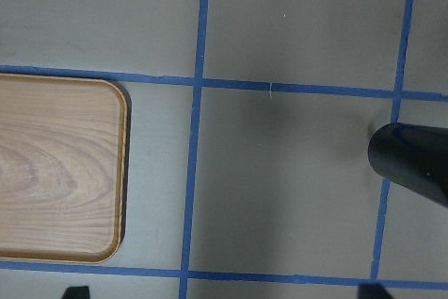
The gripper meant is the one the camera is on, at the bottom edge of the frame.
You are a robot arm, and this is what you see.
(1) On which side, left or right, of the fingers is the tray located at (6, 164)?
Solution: left
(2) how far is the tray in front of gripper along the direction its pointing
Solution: 36.2 cm
